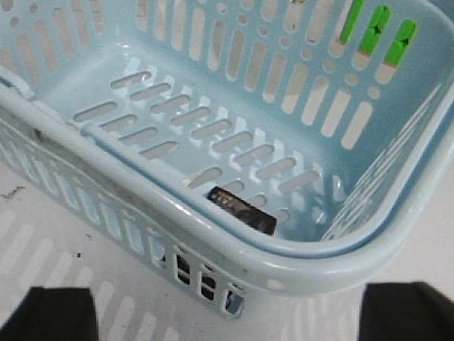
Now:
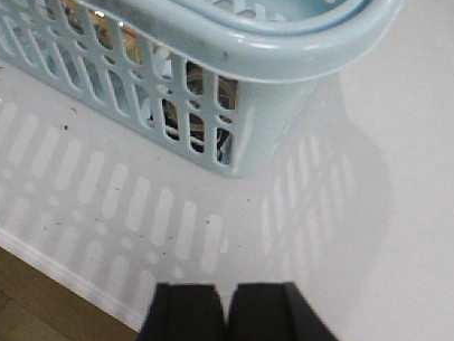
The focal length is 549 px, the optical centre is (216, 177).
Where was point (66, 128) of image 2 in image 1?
[79, 255]
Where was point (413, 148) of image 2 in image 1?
hidden
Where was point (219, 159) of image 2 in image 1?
[227, 307]
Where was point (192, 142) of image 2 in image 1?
[202, 288]
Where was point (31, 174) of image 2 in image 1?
hidden
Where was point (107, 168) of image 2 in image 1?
[115, 301]
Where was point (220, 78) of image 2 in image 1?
hidden
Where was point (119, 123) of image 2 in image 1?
[131, 254]
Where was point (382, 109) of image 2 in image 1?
[393, 258]
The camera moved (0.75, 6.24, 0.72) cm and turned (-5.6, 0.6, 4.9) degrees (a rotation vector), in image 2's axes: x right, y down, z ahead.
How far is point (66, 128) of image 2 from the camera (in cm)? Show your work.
In image 1: (79, 255)
Lens distortion: small
Without the rotation = (79, 255) rotated by (5.6, -0.6, -4.9) degrees = (79, 213)
Parallax in y = 213 − 128 = 85 px
Pixels from centre = 213 − 177 = 36 px
Depth = (focal length × move down − pixels from centre × move ahead) ÷ parallax = (549 × 6.24 − 36 × 0.72) ÷ 85 = (3425.76 − 25.92) ÷ 85 = 3399.84 ÷ 85 = 40.0 cm
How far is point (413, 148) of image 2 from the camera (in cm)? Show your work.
In image 1: hidden, so can't triangulate
Estimated depth ≈ 41.3 cm
